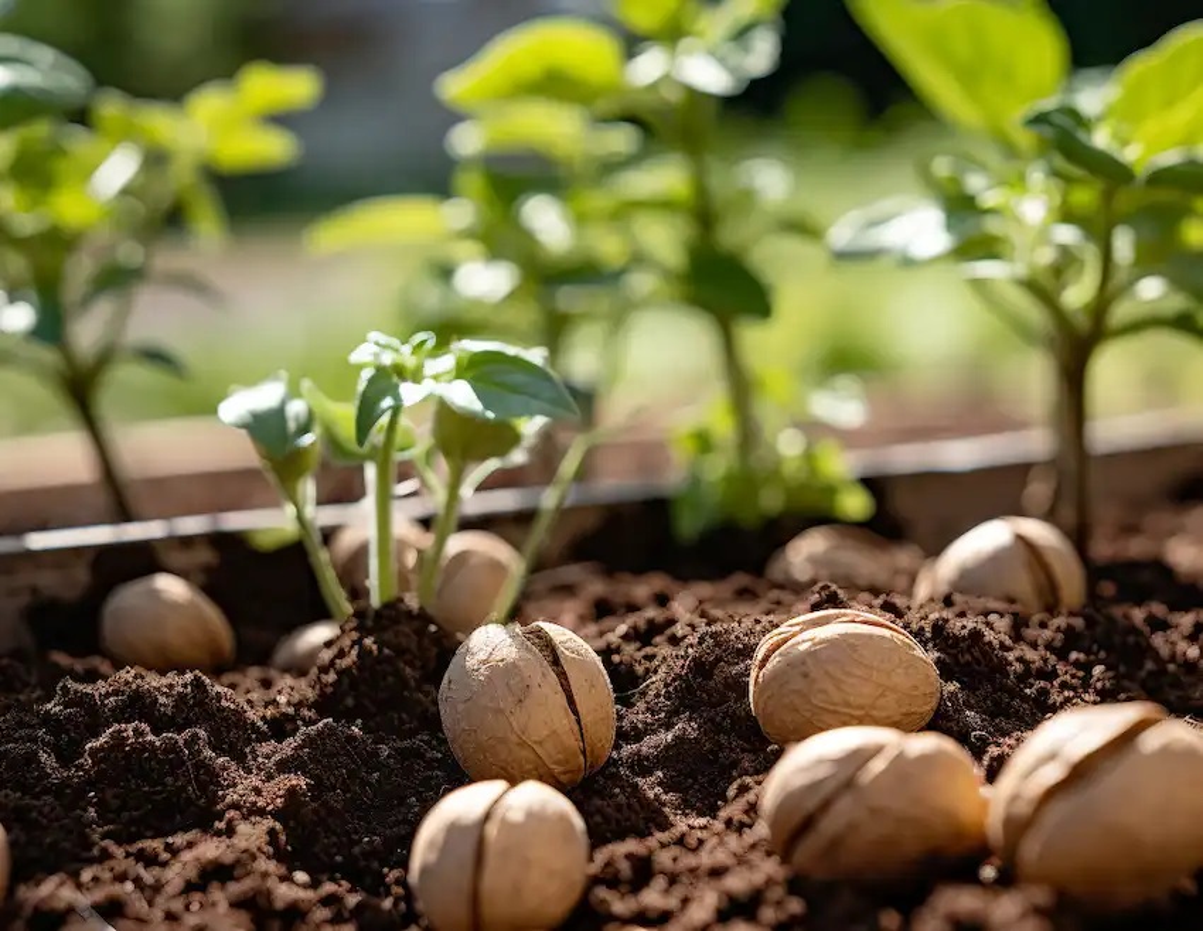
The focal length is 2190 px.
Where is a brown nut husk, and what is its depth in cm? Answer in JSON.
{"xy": [873, 804], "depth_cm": 41.1}
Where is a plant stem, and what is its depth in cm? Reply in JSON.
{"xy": [382, 517], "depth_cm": 50.9}
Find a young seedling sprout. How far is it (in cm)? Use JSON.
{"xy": [289, 466], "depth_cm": 51.0}
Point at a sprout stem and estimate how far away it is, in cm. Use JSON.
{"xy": [542, 524], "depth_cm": 56.6}
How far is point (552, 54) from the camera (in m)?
0.624
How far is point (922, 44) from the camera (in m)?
0.598
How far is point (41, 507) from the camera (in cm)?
76.0
